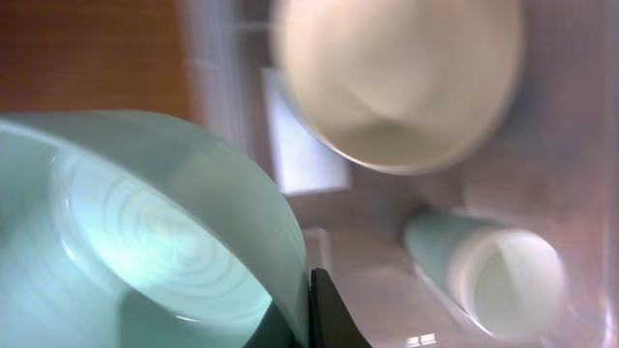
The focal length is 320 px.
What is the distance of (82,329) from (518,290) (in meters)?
0.26

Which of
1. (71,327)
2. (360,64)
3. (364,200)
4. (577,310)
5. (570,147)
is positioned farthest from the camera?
(577,310)

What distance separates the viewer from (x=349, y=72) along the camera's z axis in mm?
292

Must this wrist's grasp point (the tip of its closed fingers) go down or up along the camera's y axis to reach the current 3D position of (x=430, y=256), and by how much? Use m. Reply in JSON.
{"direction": "down", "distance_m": 0.037}

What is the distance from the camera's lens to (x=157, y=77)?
0.30m

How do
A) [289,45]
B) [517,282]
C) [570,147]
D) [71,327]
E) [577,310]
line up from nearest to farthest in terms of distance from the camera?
[71,327] < [517,282] < [289,45] < [570,147] < [577,310]

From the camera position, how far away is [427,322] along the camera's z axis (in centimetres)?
36.3

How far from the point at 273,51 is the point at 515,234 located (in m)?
0.26

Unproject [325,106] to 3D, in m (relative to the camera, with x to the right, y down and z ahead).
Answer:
(0.014, -0.062, 0.286)

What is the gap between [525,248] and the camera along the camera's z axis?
0.730ft

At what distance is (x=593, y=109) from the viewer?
1.198 feet

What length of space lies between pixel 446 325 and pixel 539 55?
32.7 centimetres

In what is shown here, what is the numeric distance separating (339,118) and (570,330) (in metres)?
0.40

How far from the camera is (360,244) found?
1.119ft

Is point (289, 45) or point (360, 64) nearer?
point (289, 45)

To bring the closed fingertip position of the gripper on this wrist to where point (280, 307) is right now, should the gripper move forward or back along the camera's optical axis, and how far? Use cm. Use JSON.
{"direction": "back", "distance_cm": 2.9}

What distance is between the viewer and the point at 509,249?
22.2 cm

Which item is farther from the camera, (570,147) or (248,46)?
(570,147)

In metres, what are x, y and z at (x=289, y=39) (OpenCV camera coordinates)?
(-0.018, -0.117, 0.269)

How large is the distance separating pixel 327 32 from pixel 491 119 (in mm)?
162

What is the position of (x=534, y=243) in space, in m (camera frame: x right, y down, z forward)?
(0.160, 0.049, 0.223)

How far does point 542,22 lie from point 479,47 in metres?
0.14

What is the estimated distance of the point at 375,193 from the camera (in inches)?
13.30

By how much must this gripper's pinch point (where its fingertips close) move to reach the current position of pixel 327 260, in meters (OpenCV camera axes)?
(0.019, 0.058, 0.243)

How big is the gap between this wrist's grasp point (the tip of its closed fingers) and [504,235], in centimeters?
19.3

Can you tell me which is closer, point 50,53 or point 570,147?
point 50,53

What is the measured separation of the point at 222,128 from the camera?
0.31m
